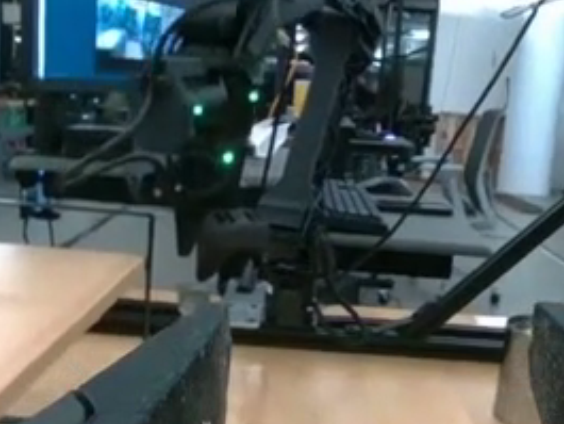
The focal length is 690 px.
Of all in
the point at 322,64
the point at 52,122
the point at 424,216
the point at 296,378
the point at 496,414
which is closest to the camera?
the point at 496,414

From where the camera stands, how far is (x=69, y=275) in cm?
46.4

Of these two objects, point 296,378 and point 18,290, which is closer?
point 18,290

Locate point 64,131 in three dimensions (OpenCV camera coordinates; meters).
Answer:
(-0.357, -0.134, 1.149)

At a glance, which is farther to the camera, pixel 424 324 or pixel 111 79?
pixel 111 79

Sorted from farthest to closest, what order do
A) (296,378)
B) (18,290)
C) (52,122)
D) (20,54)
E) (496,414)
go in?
(52,122) > (20,54) > (296,378) > (496,414) > (18,290)

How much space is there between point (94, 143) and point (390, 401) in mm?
708

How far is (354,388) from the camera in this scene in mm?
685

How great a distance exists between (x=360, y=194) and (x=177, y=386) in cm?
128.8

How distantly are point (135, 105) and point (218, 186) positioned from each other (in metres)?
0.103

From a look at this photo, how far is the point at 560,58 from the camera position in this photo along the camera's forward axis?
4964mm

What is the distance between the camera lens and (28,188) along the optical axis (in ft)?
3.774

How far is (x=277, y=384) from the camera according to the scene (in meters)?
0.678

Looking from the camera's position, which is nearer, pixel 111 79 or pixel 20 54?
pixel 20 54

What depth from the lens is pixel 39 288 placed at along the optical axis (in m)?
0.431

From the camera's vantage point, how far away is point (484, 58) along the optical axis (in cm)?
492.2

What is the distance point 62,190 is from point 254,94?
0.617 metres

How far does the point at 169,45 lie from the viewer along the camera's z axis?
61.3 centimetres

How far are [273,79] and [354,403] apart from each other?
0.315 m

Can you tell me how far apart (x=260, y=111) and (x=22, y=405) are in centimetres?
33.0

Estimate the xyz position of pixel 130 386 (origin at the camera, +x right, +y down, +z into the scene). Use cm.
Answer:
(-1.7, 1.9, 7.7)

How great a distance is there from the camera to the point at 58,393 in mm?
616

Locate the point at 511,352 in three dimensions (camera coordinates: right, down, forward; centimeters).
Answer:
(21.1, 12.9, 62.5)
